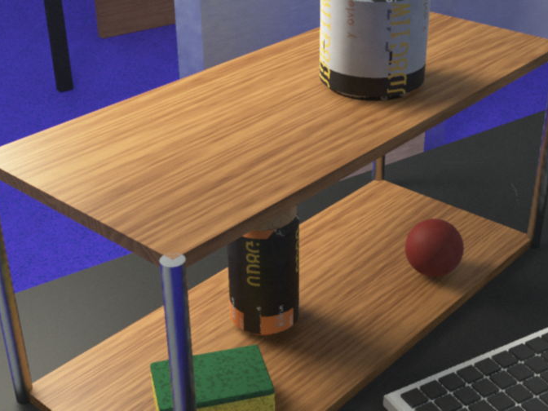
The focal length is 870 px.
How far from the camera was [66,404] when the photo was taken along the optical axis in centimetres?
70.4

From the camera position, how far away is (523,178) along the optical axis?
1052mm

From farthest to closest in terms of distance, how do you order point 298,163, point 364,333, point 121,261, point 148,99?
point 121,261 > point 364,333 > point 148,99 > point 298,163

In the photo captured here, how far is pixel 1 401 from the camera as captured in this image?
0.723 m

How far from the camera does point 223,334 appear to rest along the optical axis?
778 mm

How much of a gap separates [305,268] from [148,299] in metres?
0.157

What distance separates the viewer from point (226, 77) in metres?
0.740

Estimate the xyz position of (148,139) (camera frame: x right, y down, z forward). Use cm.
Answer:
(-9.1, -4.8, 63.6)

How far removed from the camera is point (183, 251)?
503 mm

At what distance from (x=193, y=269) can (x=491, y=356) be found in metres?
0.312

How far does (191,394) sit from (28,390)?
0.234m

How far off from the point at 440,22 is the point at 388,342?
32.6 centimetres

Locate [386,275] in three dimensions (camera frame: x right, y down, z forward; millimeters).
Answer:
(111, 69, 856)

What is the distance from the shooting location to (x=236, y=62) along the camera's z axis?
2.535ft

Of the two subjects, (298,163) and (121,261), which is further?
(121,261)

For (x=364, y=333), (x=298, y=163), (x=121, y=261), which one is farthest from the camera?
(x=121, y=261)

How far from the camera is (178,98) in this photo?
0.702 m

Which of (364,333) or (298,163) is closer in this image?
(298,163)

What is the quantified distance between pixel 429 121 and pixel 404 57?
0.054m

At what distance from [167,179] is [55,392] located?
0.796 ft

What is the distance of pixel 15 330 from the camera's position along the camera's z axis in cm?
68.4

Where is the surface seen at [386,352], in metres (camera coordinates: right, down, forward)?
(0.098, 0.128, 0.753)
